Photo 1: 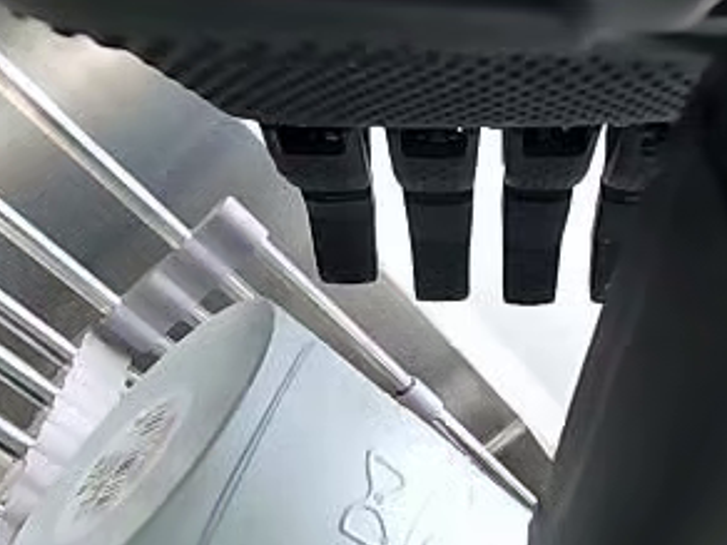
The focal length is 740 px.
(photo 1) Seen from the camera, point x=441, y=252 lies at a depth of 0.171 m.
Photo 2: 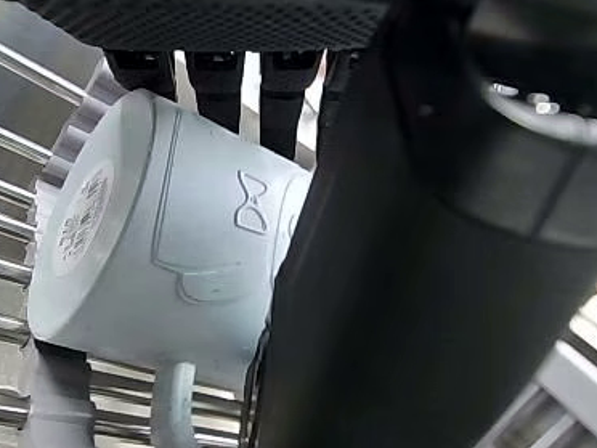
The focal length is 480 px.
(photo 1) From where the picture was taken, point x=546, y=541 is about 0.064 m away.
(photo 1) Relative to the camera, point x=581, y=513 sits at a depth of 0.057 m.
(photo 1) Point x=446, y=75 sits 0.075 m from the camera.
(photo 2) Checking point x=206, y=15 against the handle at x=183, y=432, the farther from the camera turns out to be the handle at x=183, y=432.
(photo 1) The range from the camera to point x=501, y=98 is 0.077 m.
